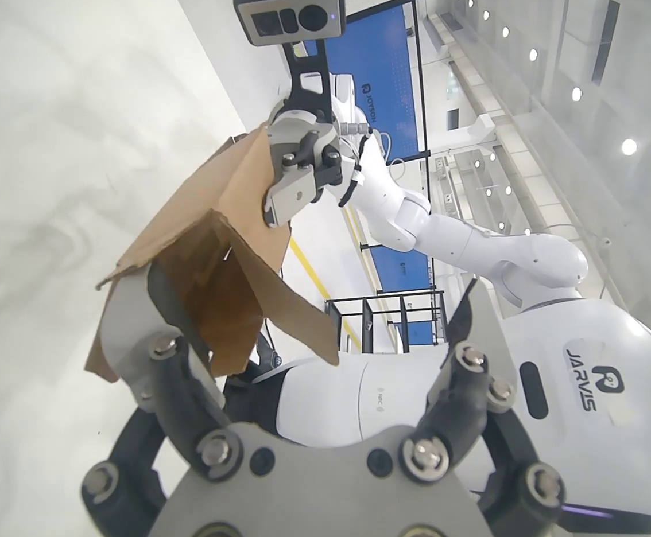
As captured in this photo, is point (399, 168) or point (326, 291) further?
point (399, 168)

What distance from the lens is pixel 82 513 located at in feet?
0.734

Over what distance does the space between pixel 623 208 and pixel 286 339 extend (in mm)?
5016

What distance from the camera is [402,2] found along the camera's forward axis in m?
2.073

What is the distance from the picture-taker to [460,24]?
5460 mm

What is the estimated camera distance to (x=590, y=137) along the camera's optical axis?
12.920ft

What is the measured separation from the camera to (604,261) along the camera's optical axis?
13.374 feet

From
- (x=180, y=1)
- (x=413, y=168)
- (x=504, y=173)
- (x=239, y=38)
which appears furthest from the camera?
(x=504, y=173)

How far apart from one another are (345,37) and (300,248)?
6.253ft

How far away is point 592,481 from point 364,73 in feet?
10.076

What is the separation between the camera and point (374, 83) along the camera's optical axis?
8.441ft

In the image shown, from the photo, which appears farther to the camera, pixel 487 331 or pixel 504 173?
pixel 504 173

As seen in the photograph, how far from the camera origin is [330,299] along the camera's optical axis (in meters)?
2.751

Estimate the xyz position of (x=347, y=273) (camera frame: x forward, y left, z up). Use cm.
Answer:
(355.4, -27.6, -6.3)

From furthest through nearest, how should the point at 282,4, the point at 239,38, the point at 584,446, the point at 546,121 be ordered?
the point at 546,121
the point at 239,38
the point at 584,446
the point at 282,4

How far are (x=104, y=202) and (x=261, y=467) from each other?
0.345 metres

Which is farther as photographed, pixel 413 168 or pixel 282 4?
pixel 413 168

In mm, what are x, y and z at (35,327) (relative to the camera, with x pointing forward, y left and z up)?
(219, 250, -51)

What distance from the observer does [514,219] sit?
17.286 feet

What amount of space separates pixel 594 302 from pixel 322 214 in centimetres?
267.8

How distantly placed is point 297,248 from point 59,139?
200.4cm

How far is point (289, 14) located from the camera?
159 millimetres

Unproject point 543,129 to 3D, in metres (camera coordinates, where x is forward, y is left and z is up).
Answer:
(4.649, -3.862, 2.467)
